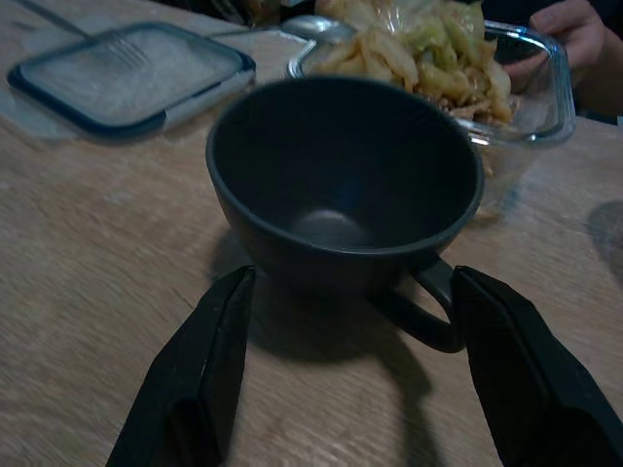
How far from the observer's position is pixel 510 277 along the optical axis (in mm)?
177

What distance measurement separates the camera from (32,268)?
0.170 metres

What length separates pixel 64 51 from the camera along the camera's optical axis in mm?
304

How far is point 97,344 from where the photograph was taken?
14.7cm

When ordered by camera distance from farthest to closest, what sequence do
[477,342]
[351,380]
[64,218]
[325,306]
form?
1. [64,218]
2. [325,306]
3. [351,380]
4. [477,342]

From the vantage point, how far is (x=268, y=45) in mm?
334

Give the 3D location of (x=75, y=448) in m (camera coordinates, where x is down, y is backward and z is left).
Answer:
(0.069, -0.123, 0.074)

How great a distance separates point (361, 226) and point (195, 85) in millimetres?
169

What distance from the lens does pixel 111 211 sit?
0.645 ft

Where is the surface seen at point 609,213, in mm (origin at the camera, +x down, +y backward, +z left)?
(-8, -207, -159)

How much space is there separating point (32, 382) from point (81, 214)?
0.281 feet

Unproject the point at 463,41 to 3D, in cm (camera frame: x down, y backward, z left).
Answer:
(-11.1, -23.2, -9.0)

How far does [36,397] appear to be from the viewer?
0.133 meters

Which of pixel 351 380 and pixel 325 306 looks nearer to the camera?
pixel 351 380

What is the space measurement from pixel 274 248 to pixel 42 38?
1.136ft

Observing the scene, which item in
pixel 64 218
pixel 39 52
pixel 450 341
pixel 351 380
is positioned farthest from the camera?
pixel 39 52

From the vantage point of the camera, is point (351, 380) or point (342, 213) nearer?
point (351, 380)

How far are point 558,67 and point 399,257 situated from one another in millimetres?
189

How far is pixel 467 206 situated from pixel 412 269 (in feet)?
0.092

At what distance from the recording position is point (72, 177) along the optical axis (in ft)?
0.698

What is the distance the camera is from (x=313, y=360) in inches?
5.72

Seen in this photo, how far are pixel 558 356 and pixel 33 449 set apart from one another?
14.8 centimetres

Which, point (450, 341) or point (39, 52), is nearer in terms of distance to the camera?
point (450, 341)
